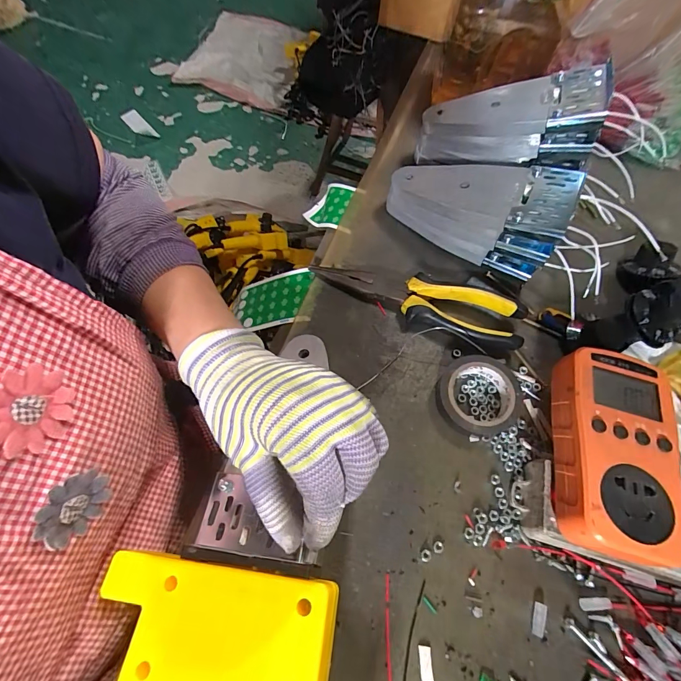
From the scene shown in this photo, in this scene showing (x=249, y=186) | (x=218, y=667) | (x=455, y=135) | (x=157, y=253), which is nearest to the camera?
(x=218, y=667)

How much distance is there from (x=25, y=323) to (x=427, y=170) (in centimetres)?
32.8

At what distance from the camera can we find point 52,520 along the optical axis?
17.2 centimetres

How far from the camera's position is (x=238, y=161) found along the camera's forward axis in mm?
1424

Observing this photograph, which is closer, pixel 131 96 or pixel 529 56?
pixel 529 56

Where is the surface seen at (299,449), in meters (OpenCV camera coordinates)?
(-0.020, 0.055, 0.180)

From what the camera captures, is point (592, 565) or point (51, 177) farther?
point (592, 565)

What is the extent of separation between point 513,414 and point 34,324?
300 millimetres

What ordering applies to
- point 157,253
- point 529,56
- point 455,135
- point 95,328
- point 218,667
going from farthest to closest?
point 529,56, point 455,135, point 157,253, point 95,328, point 218,667

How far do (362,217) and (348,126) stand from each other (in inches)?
56.24

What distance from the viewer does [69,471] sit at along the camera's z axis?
181mm

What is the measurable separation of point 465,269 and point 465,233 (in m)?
0.04

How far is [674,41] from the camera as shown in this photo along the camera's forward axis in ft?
1.15

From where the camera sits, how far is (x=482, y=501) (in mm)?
262

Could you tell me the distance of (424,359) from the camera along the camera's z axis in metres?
0.31

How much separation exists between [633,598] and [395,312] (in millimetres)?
264

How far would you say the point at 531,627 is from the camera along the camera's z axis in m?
0.23

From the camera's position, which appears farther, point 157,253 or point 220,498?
point 157,253

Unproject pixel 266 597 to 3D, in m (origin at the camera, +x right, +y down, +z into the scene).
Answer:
(-0.038, 0.133, 0.185)

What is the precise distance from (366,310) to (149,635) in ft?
0.85

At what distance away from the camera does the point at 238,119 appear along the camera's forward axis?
1515mm

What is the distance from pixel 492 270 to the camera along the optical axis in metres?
0.34

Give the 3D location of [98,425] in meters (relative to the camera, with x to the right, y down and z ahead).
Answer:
(-0.130, 0.046, 0.195)
